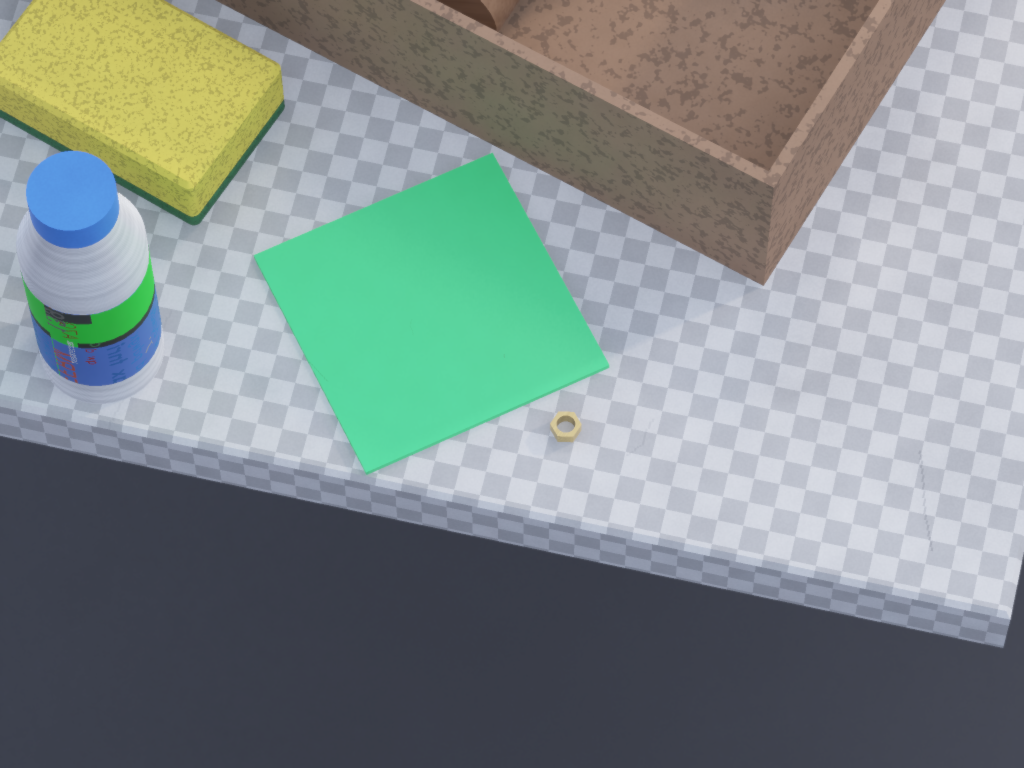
Question: Which one's nearer, the point at column 646, row 604 or the tile at pixel column 430, row 313?
Answer: the tile at pixel column 430, row 313

Question: Give the 3D distance separating the tile at pixel column 430, row 313 and the nut at pixel column 565, row 418.
Answer: about 0.06 meters

Question: What is the distance between the camera and the bottle at pixel column 89, row 281?
Answer: about 1.49 meters

Question: Please compare the point at column 376, row 447 and the point at column 851, row 625 and say which is nearer to the camera.
Answer: the point at column 376, row 447

Question: Depth order question: does the point at column 766, row 157 come after the point at column 756, row 675 going away from the camera? Yes or no?
Answer: no

